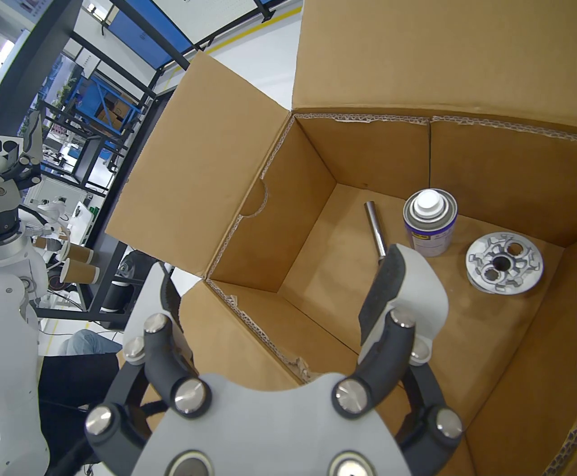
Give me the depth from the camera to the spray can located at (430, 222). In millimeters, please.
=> About 188 mm from the camera.
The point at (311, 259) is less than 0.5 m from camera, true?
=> yes
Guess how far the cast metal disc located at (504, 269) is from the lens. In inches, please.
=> 7.1 in or so.
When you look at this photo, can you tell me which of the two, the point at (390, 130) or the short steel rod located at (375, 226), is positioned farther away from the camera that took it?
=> That would be the short steel rod located at (375, 226).
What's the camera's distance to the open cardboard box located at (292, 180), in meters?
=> Maybe 0.290 m.
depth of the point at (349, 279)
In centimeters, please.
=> The point at (349, 279) sits about 31.3 cm away.
